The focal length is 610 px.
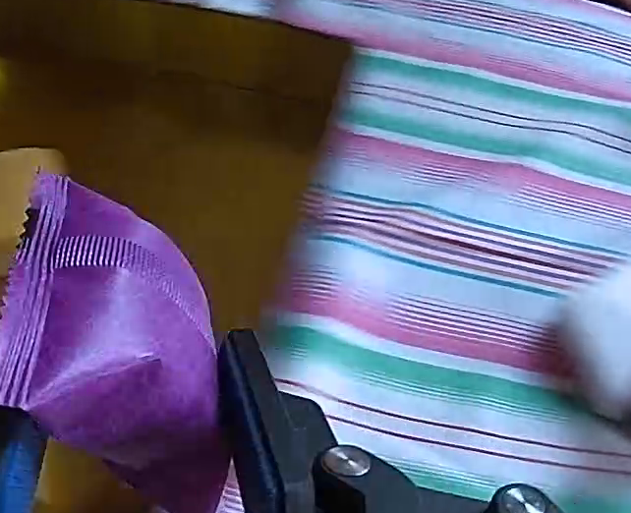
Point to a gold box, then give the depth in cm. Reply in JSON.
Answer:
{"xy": [149, 79], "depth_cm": 33.4}

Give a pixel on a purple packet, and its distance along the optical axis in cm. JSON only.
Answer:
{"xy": [114, 342], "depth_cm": 8.8}

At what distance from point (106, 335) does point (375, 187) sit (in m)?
0.229

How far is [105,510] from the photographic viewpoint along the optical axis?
0.707ft

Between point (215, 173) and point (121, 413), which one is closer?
point (121, 413)

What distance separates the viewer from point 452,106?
1.101 ft

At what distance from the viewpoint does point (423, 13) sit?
377mm

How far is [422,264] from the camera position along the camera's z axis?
0.929ft

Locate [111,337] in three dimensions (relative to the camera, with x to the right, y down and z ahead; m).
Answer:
(-0.031, 0.013, 0.088)

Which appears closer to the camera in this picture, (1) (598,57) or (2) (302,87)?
(2) (302,87)

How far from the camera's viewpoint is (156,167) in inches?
11.92

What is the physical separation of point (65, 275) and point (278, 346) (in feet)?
0.554

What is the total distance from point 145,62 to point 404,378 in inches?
9.02

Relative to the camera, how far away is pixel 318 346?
25.8cm

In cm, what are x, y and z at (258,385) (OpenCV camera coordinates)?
(-0.9, 2.2, 10.1)

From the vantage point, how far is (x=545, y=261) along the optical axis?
11.36 inches

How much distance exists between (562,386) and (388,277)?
9.8cm

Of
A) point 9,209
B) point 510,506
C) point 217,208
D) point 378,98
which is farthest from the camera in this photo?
point 378,98

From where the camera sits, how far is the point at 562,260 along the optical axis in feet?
0.949
